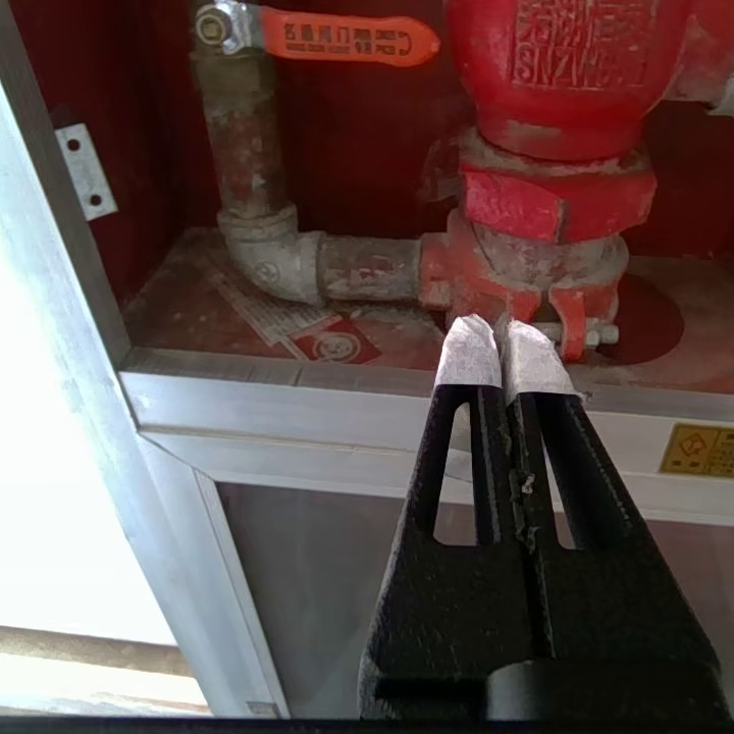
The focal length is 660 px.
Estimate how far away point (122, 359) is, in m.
0.331
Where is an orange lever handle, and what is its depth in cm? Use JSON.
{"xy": [310, 37], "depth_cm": 26.3}
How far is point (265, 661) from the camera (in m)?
0.516
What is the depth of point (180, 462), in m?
0.367
